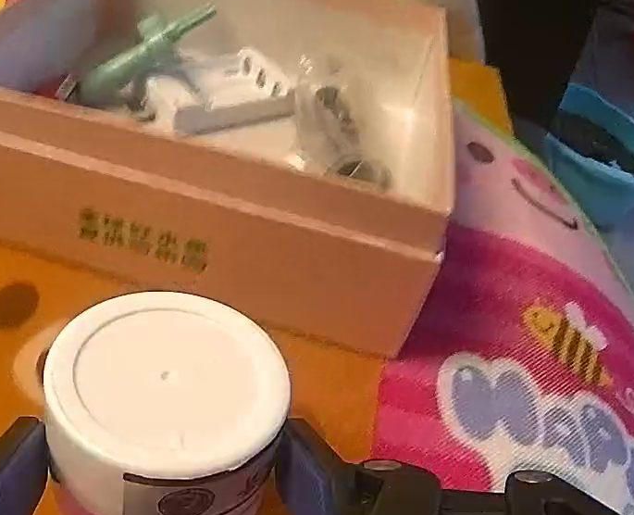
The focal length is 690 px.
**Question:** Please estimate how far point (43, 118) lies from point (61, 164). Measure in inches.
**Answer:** It comes to 0.7 in.

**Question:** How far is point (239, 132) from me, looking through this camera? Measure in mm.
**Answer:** The camera is 343 mm from point (239, 132).

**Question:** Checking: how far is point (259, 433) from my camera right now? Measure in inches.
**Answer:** I'd estimate 4.6 in.

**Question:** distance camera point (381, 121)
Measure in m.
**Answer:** I'd say 0.381 m.

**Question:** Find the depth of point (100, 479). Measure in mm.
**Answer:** Roughly 107 mm.

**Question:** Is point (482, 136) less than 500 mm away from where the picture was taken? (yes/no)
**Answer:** Yes

